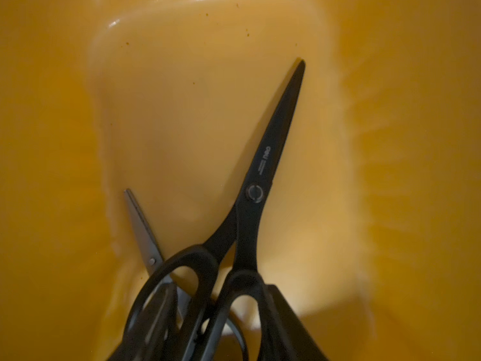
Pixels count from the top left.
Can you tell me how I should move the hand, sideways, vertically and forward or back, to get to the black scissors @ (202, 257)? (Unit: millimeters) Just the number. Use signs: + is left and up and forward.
[7, 5, 14]
